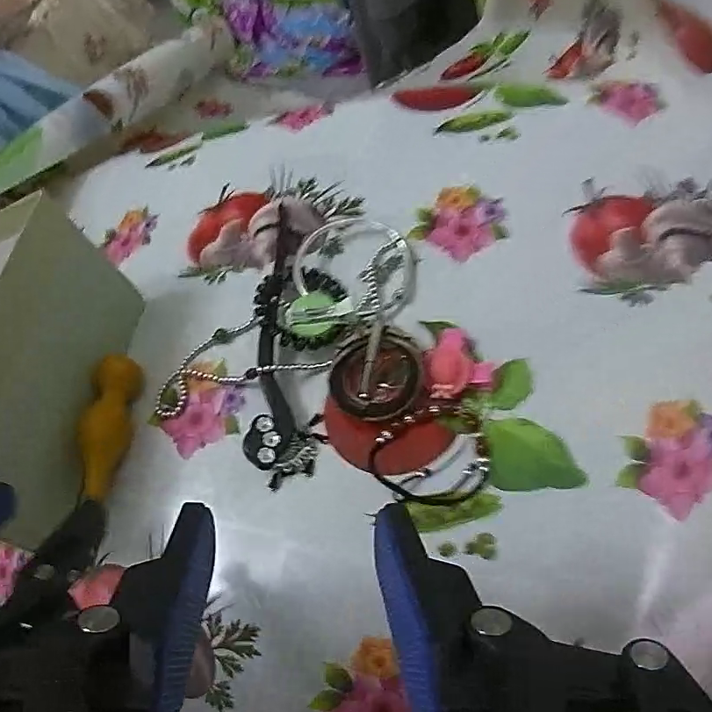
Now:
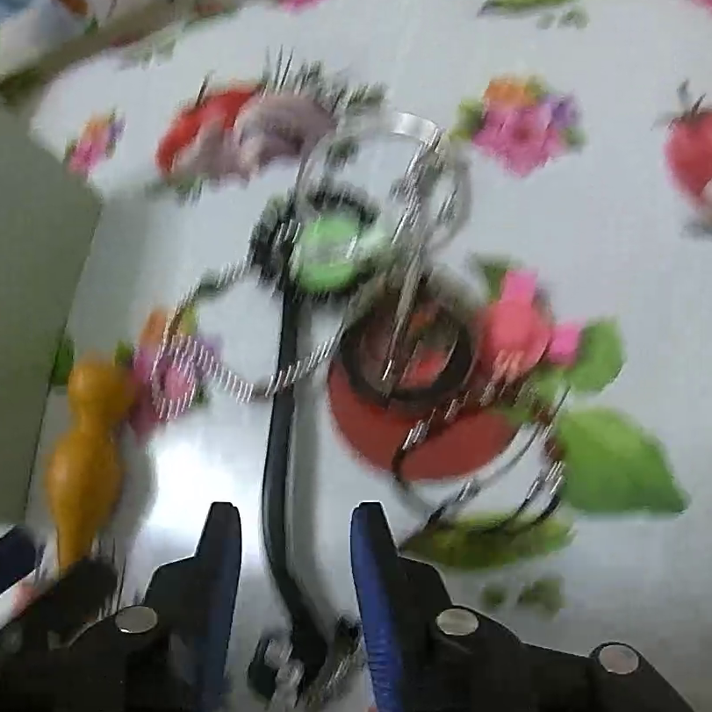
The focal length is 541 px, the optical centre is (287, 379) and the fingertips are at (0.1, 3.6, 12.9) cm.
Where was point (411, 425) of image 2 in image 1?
[379, 432]
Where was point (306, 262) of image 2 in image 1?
[302, 321]
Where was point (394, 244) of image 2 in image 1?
[361, 311]
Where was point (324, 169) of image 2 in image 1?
[316, 256]
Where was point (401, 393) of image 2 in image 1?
[373, 410]
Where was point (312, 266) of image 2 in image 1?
[301, 320]
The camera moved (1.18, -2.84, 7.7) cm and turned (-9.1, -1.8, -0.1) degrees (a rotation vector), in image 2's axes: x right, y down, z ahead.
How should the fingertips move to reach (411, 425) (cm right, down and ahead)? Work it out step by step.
Same point in image 1: (379, 432)
Lens distortion: small
Without the rotation = (379, 432) rotated by (9.1, 1.8, 0.1) degrees = (396, 346)
Parallax in y = 346 - 425 = -79 px
Pixels from centre = 346 - 379 = -33 px
Depth = (focal length · move down - pixels from centre · move ahead) / parallax = (541 · (-2.84) - (-33) · 7.7) / (-79) = (-1536.44 - (-254.1)) / (-79) = -1282.34 / (-79) = 16.2 cm
Right of the camera = (x - centre x) · depth / focal length = (411 - 287) · 16.2 / 541 = 3.7 cm
Down from the camera = (y - centre y) · depth / focal length = (425 - 379) · 16.2 / 541 = 1.4 cm
From the fingertips = (right, down, depth) - fingertips = (3.7, 1.4, 16.2) - (0.1, 3.6, 12.9) = (3.6, -2.2, 3.3) cm
Is that point where the fingertips would close? no
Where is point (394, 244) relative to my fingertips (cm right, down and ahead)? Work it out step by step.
Same point in image 1: (361, 311)
Lens distortion: too large to triangulate
Depth ≈ 19.4 cm
Right of the camera ≈ 4.0 cm
Down from the camera ≈ -5.0 cm
From the fingertips = (right, down, depth) - fingertips = (4.0, -5.0, 19.4) - (0.1, 3.6, 12.9) = (3.9, -8.6, 6.5) cm
Is that point where the fingertips would close? no
